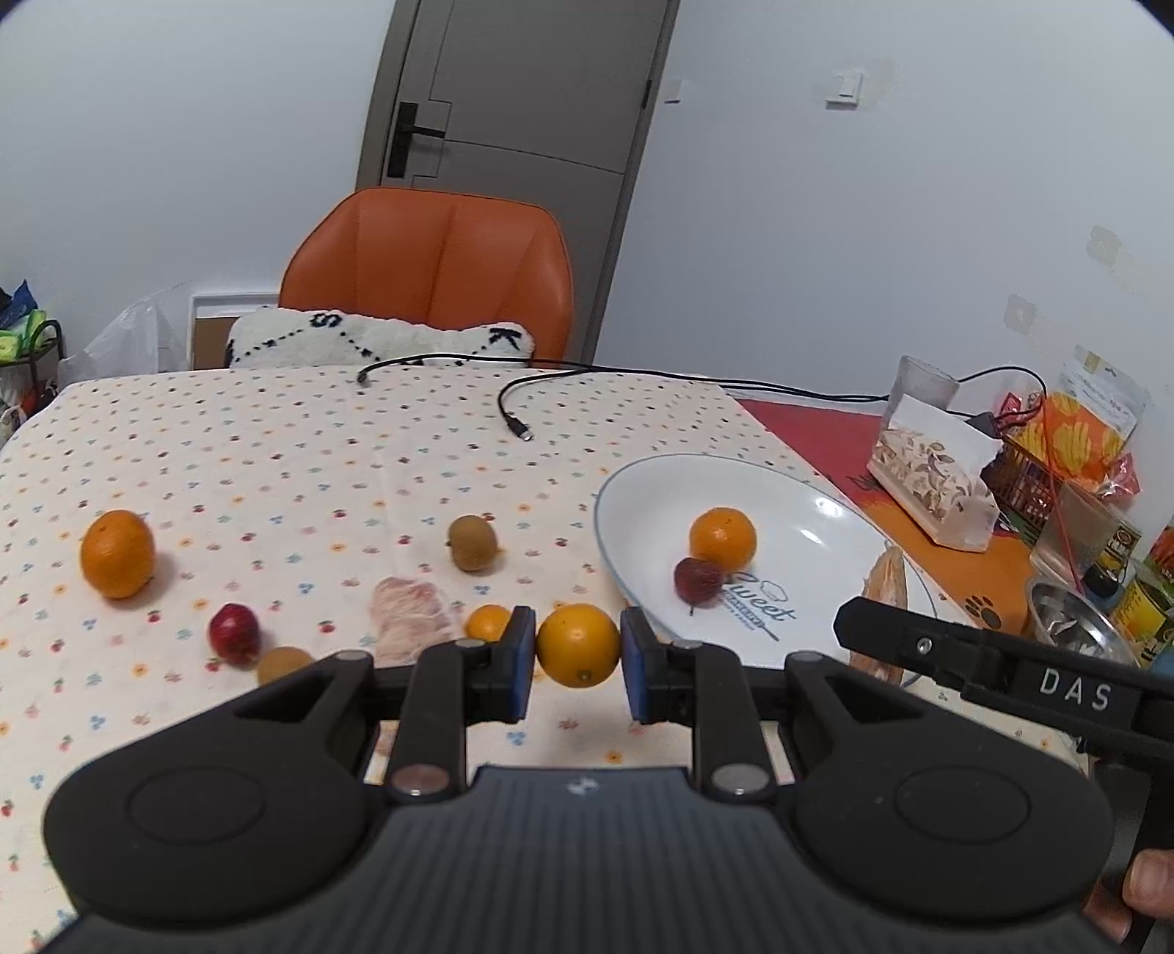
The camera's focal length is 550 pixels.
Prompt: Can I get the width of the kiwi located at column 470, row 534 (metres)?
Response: 0.024

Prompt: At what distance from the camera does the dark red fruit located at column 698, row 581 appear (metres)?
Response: 0.271

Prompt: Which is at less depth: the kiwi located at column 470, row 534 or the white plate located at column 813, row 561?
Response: kiwi

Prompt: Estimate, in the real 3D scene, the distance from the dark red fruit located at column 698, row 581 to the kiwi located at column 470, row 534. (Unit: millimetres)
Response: 117

